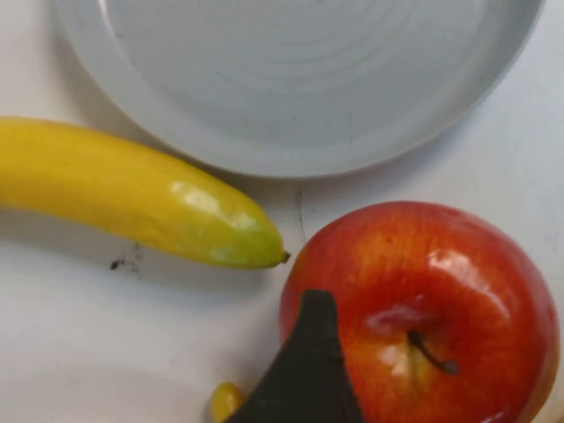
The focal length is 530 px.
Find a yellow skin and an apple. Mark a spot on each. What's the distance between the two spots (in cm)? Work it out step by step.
Yellow skin: pixel (71, 172), depth ≈ 19.1 cm
Apple: pixel (449, 332), depth ≈ 14.1 cm
Difference across the image ≈ 12.8 cm
Depth difference = 19.1 - 14.1 = 5.0 cm
Straight-line distance = √(difference across the image² + depth difference²) = √(12.8² + 5.0²) = 13.7 cm
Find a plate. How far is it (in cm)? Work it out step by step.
Position in the image: (269, 88)
Edges: (102, 89), (492, 89)
Apparent size = 492 - 102 = 390 px
Actual size ≈ 15.0 cm
Depth = focal length · actual size / apparent size = 530 · 15.0 / 390 = 20.4 cm
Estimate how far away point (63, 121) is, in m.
0.23
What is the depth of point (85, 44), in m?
0.23
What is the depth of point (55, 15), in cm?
23.3
